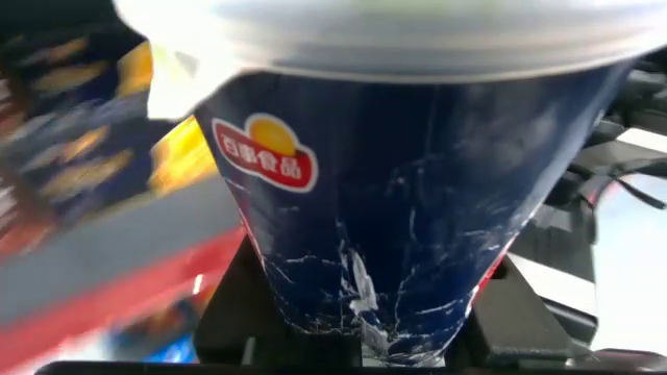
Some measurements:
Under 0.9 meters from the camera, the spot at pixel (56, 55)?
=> Yep.
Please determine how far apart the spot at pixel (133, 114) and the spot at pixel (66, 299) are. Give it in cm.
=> Around 17.0 centimeters.
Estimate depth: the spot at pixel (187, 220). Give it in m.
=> Around 0.349 meters.
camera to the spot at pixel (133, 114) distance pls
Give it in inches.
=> Around 12.2 inches.
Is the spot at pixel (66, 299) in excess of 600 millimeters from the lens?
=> Nope.
